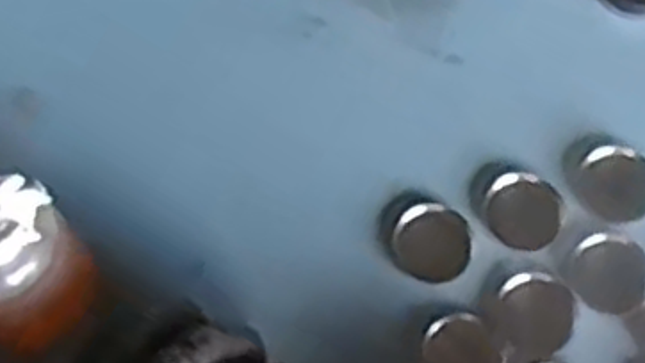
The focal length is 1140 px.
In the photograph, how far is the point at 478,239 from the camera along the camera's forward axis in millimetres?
483

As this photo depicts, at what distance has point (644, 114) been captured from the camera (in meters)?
0.50

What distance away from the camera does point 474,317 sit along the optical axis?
1.544ft

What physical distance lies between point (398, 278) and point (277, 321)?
54 mm

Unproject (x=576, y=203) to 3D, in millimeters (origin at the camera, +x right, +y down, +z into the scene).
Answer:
(107, 10, 485)

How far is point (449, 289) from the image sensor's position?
0.48 m

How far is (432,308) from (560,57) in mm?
128

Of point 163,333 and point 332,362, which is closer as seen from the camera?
point 163,333

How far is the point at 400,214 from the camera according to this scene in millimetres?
486

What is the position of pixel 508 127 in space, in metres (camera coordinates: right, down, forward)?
(0.081, -0.024, 0.499)

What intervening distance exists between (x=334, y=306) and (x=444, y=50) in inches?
5.03

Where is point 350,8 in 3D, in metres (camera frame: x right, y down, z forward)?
(0.012, -0.079, 0.522)

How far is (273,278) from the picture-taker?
1.576 feet

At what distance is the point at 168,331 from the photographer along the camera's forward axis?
0.41 m

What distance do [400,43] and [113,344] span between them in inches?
7.55

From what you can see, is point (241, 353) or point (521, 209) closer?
point (241, 353)

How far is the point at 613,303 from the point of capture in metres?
0.47

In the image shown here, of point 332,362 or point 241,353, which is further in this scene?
point 332,362

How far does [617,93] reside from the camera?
0.50 metres

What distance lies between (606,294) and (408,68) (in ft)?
0.43

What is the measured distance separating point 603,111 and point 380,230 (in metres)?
0.11
